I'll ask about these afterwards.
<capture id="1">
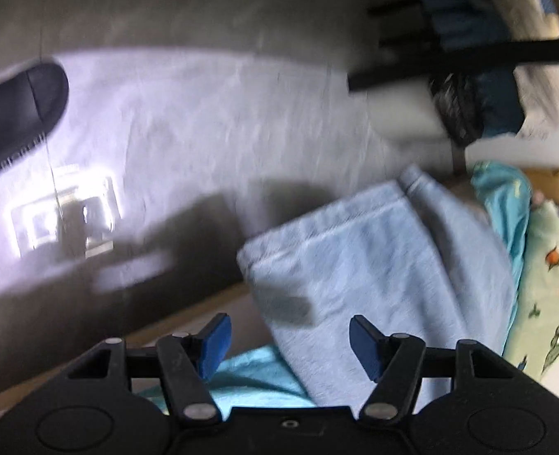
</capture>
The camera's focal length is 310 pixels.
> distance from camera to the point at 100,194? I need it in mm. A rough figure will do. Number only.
387
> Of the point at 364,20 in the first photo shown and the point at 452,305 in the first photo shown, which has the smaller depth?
point at 452,305 in the first photo shown
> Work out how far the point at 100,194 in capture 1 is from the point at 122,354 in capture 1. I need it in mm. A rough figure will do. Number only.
380
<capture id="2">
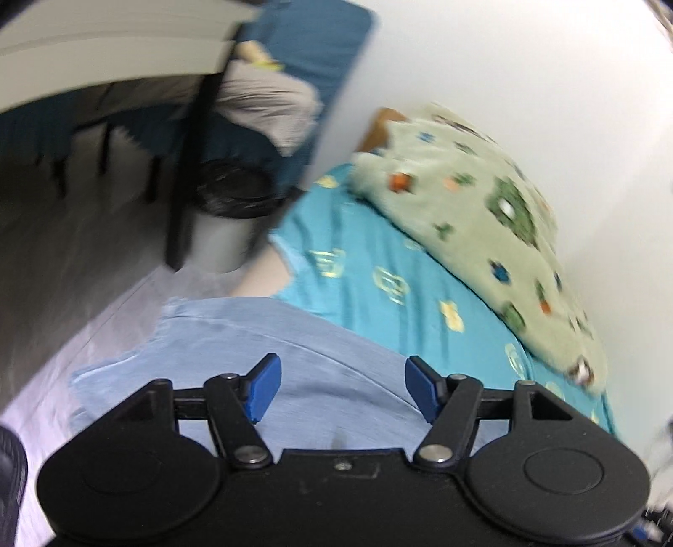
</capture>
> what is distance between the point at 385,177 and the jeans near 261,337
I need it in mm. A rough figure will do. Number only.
446
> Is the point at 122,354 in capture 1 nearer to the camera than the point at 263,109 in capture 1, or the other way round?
point at 122,354 in capture 1
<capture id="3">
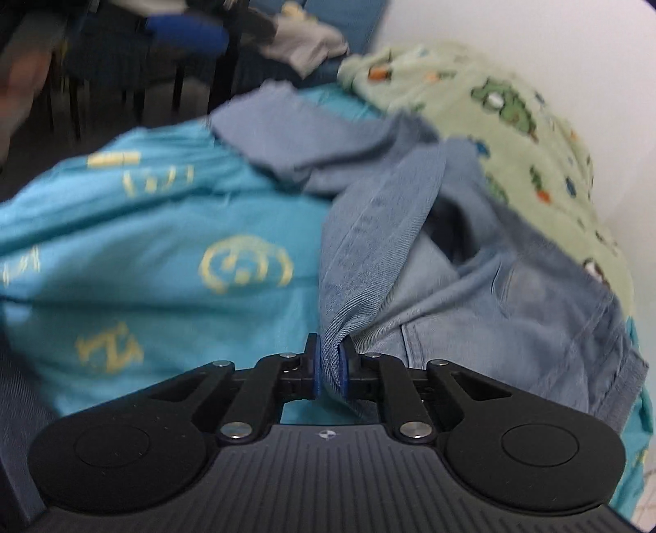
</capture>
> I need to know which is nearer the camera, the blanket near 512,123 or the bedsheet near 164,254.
bedsheet
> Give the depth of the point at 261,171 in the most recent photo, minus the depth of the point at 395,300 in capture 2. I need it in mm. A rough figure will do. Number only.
-139
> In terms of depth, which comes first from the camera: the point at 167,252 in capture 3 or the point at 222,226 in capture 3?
point at 167,252 in capture 3
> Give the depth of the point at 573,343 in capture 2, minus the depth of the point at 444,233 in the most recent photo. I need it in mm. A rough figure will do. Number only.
273
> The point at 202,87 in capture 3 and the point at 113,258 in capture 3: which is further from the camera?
point at 202,87 in capture 3
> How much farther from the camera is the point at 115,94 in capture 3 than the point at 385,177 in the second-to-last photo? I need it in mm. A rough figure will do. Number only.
569
